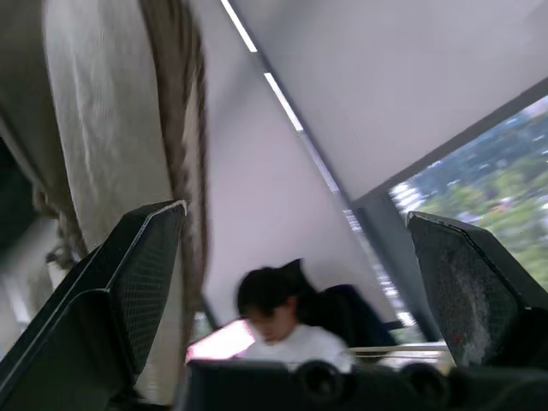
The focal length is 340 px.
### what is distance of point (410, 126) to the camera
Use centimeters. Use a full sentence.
The z-distance from the camera to point (410, 126) is 89.0 centimetres.

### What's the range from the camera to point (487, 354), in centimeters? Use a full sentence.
Seen from the camera, point (487, 354) lies at a depth of 6.9 centimetres.

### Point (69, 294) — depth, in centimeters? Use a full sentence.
The camera is separated from point (69, 294) by 6.1 centimetres.

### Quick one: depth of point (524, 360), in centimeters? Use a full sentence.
Point (524, 360) appears at a camera distance of 6.3 centimetres.

